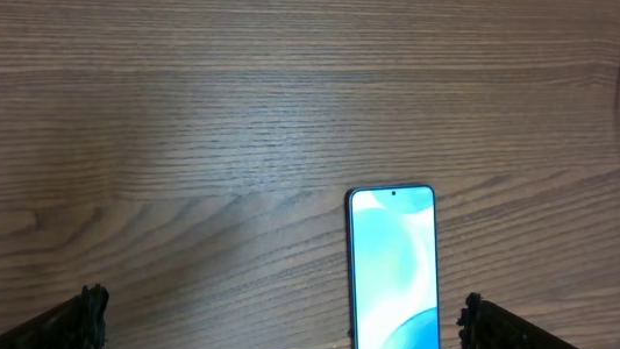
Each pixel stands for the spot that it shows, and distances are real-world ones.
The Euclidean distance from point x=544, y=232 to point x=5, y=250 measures 17 in.
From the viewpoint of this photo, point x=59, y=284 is 9 in away.
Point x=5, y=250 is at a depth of 9 in.
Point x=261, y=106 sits 11 in from the camera.
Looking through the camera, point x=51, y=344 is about 3 in away.
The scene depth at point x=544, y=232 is 14 in.
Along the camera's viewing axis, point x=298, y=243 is 11 in out.
